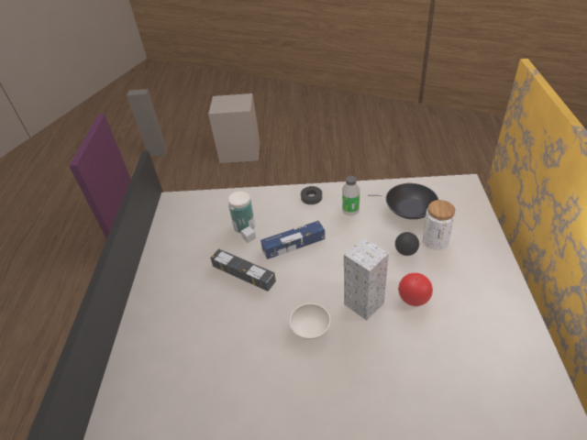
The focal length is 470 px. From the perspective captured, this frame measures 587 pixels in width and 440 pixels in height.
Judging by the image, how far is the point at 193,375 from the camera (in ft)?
3.562

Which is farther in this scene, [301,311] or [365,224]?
[365,224]

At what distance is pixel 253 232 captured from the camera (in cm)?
137.0

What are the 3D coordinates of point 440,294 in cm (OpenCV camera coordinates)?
(37.8, 19.2, 119.5)

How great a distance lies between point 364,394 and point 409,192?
2.213ft

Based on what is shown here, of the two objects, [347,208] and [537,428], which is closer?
[537,428]

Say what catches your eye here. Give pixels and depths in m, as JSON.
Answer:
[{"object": "box", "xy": [293, 239], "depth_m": 1.319}, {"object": "jar", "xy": [438, 225], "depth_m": 1.232}, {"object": "bottle", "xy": [350, 196], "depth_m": 1.377}, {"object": "ball", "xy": [406, 244], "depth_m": 1.253}]

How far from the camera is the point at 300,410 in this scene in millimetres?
1007

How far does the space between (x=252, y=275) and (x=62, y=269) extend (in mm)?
1790

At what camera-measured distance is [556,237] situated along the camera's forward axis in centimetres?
112.7

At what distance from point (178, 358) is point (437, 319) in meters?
0.639

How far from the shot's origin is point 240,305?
47.99 inches

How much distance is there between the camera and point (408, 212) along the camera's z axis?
1.417 meters

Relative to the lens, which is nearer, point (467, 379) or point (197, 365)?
point (467, 379)

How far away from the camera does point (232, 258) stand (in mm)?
1287

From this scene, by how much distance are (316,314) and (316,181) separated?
6.093 ft

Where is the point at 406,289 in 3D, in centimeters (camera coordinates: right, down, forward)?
(27.7, 16.9, 113.6)

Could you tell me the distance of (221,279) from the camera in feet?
4.229
